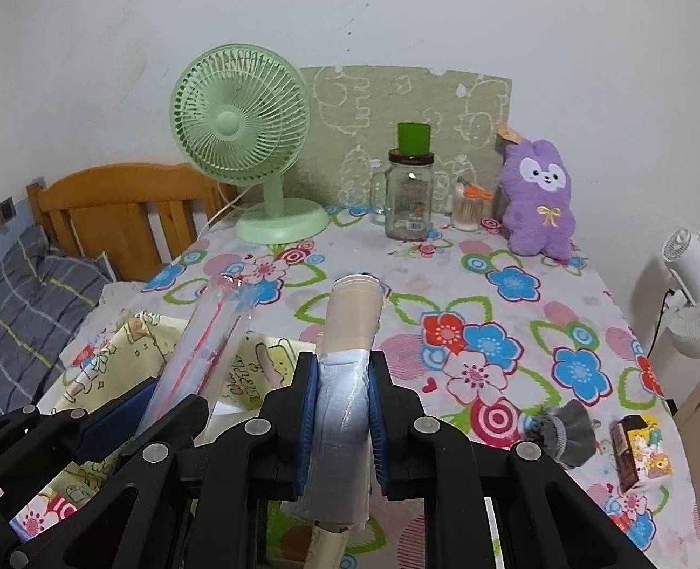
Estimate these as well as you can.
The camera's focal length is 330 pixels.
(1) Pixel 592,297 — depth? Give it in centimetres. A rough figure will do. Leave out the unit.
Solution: 39
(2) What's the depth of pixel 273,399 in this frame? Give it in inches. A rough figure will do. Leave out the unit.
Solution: 4
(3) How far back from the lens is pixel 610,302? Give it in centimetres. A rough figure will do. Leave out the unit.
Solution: 38
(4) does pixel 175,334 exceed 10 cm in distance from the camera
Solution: yes
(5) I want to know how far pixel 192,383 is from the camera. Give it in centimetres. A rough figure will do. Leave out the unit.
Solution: 13
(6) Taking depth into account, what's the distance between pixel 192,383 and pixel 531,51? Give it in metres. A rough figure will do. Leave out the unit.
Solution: 0.68
